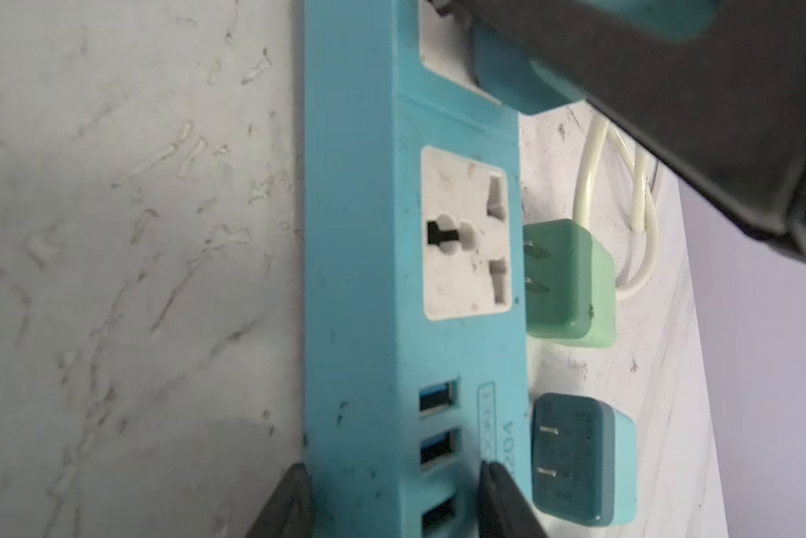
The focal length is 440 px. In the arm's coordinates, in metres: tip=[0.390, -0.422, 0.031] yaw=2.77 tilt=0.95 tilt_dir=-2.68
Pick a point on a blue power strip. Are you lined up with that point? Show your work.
Blue power strip: at (414, 377)
Going straight down, the gripper lands at: (394, 494)
Offset right in the picture ≈ -0.005 m, after correcting for the viewing angle (in raw pixels, the point is right of the landing spot)
Offset up in the picture ≈ 0.025 m
Picture right, in the arm's axes = (cos(yaw), sin(yaw)) = (cos(2.77), sin(2.77)) = (-0.932, 0.363)
Picture up, in the arm's axes = (-sin(yaw), cos(yaw)) = (-0.363, -0.932)
Move = offset right × picture right + offset up × picture up = -0.005 × (-0.932, 0.363) + 0.025 × (-0.363, -0.932) = (-0.004, -0.025) m
New position = tip + move = (0.390, -0.422) + (-0.004, -0.025) = (0.386, -0.447) m
Length of the move = √((-0.004)² + (-0.025)²) = 0.025 m
Lined up (within 0.02 m)? 0.025 ≥ 0.02, so no
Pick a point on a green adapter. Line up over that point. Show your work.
Green adapter: at (569, 264)
Going straight down, the gripper lands at: (394, 494)
Offset right in the picture ≈ 0.088 m
Offset up in the picture ≈ 0.055 m
Picture right, in the arm's axes = (cos(yaw), sin(yaw)) = (cos(2.77), sin(2.77)) = (-0.932, 0.363)
Picture up, in the arm's axes = (-sin(yaw), cos(yaw)) = (-0.363, -0.932)
Move = offset right × picture right + offset up × picture up = 0.088 × (-0.932, 0.363) + 0.055 × (-0.363, -0.932) = (-0.102, -0.019) m
New position = tip + move = (0.390, -0.422) + (-0.102, -0.019) = (0.288, -0.441) m
Length of the move = √((-0.102)² + (-0.019)²) = 0.104 m
Lined up before moving (within 0.02 m)? 0.104 ≥ 0.02, so no
